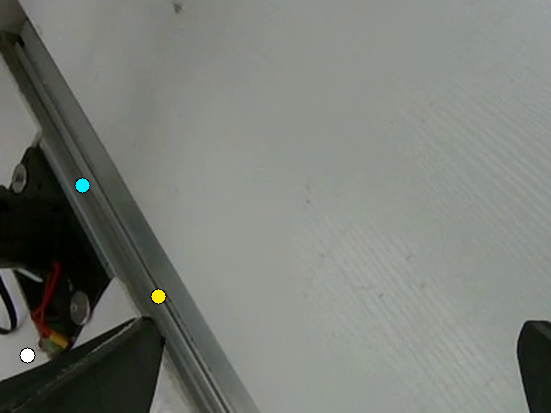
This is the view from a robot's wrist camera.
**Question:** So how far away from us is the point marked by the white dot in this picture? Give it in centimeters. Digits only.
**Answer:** 60.8

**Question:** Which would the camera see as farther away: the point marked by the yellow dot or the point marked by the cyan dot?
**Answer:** point marked by the cyan dot

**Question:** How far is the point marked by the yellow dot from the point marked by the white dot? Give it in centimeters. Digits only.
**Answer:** 21.3

